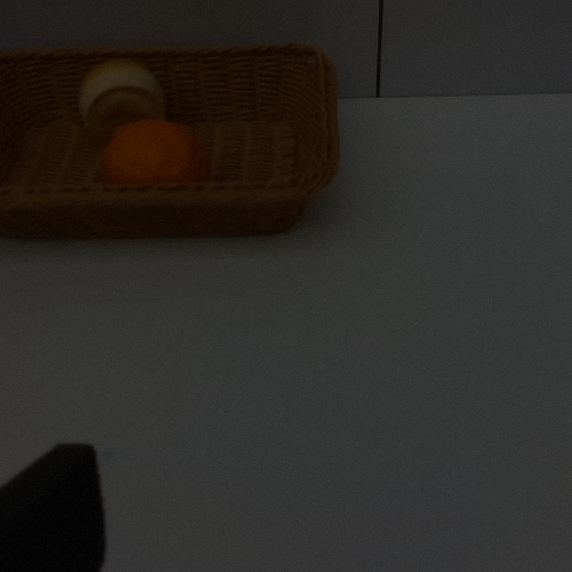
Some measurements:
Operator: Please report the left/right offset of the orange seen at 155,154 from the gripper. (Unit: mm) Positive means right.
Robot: -121
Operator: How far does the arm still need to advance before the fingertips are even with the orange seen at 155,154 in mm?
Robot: 390
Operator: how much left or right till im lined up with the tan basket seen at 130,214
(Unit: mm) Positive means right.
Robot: -143
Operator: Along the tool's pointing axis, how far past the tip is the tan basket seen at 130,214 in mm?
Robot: 392
